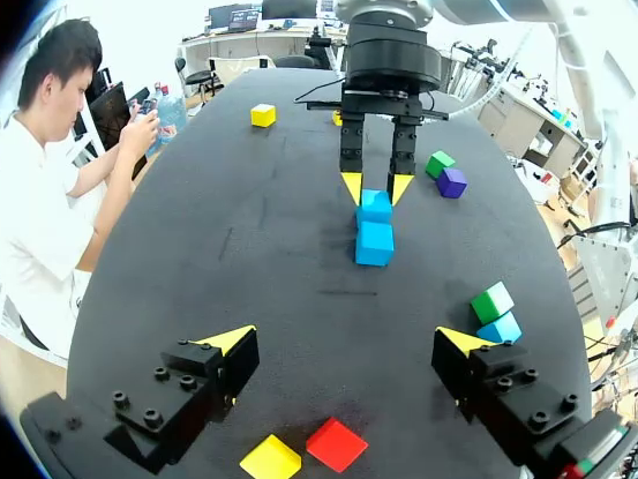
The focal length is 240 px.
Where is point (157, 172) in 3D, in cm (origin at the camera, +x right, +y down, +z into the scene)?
(-25.1, -10.1, 30.4)

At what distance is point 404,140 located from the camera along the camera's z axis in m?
0.208

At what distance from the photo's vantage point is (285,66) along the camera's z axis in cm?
126.7

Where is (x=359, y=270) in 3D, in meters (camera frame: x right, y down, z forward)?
(0.039, 0.030, 0.232)

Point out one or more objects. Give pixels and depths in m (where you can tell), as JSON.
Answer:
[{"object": "yellow cube", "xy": [271, 461]}, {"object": "red cube", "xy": [337, 444], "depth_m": 0.118}]

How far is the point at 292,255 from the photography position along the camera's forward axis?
0.778 feet

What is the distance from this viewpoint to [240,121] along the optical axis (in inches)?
15.29

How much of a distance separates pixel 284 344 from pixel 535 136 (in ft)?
8.198

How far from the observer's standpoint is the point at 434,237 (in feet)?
0.857

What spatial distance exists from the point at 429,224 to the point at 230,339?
0.838ft

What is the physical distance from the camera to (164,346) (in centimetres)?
17.2

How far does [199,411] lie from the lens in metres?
0.053

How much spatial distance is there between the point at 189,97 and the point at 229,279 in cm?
296.0

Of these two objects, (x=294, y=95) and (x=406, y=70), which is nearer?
(x=406, y=70)

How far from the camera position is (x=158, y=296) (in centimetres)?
20.0

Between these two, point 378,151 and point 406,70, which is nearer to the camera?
point 406,70

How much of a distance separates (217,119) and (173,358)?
44.9cm

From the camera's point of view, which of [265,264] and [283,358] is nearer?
[283,358]
